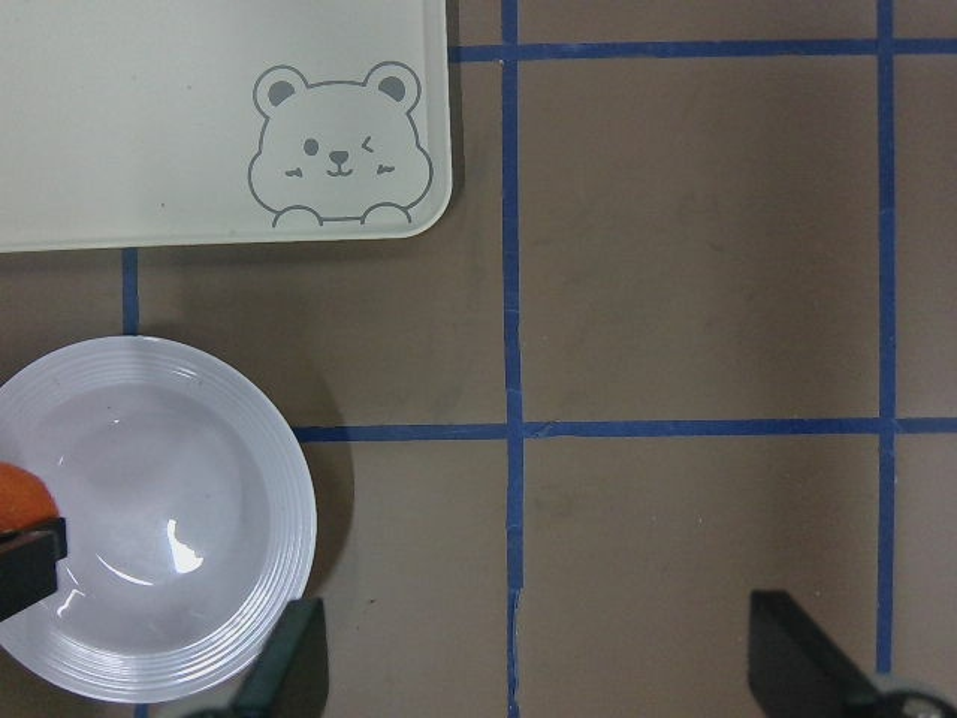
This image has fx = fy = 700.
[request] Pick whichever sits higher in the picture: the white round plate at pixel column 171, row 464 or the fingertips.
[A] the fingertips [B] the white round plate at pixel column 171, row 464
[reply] B
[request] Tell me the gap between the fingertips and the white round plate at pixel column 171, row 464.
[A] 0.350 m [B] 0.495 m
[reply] A
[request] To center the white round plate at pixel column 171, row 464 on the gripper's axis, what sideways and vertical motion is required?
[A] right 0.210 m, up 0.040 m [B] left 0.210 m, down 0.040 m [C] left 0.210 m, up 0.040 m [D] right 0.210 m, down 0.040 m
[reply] B
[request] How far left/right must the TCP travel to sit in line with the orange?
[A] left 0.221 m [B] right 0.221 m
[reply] A
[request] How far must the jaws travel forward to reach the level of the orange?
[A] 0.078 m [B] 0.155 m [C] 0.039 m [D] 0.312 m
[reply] B
